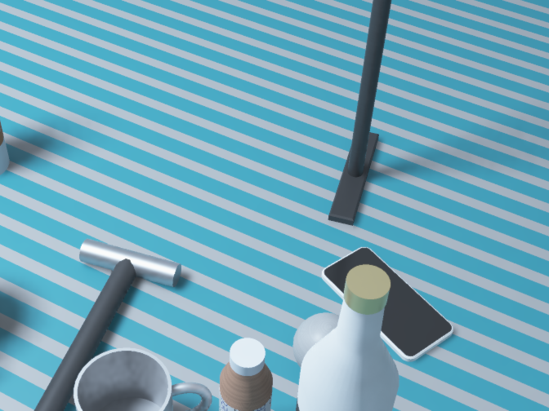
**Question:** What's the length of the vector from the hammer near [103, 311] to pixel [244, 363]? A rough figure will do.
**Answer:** around 23 centimetres

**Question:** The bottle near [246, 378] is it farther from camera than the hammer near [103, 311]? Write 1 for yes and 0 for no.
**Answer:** 0

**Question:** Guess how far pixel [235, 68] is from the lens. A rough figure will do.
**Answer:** around 124 centimetres

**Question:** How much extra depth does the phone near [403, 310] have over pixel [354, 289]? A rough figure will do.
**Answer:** around 36 centimetres

